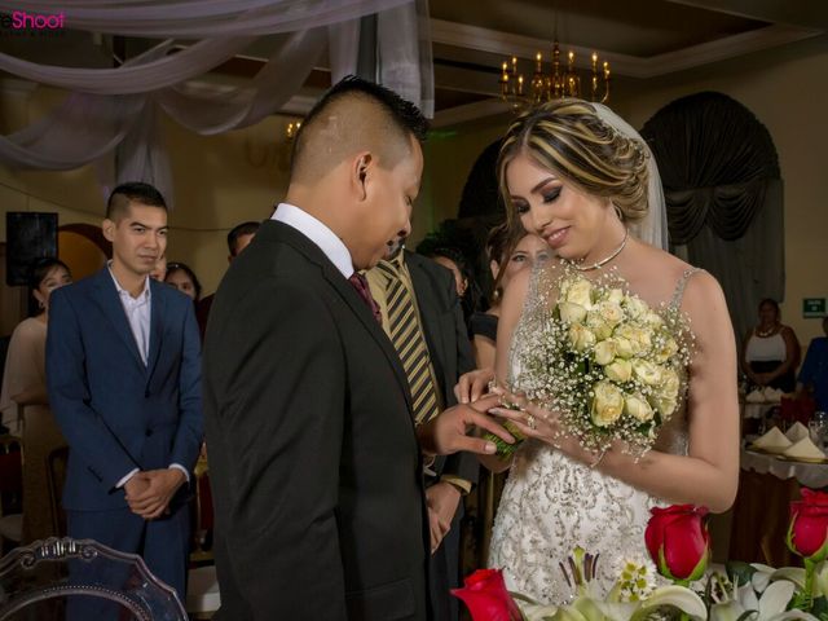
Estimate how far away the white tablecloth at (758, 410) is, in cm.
953.1
